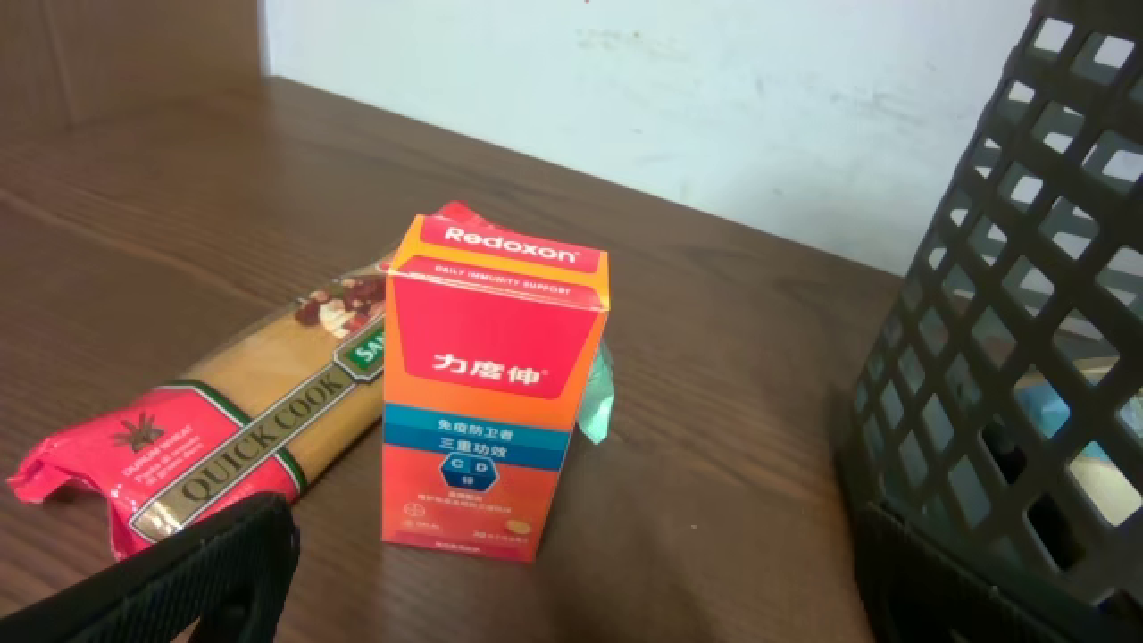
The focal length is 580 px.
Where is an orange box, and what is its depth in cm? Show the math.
Location: (492, 386)
Endpoints: (384, 375), (580, 407)
Apparent size = sqrt((580 - 384)^2 + (407 - 375)^2) = 199 px
True size: about 6.7 cm
Distance from the camera = focal length * true size / apparent size = 580 * 6.7 / 199 = 19.5 cm
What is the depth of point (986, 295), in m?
0.226
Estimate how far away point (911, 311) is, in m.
0.287
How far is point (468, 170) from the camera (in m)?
0.580
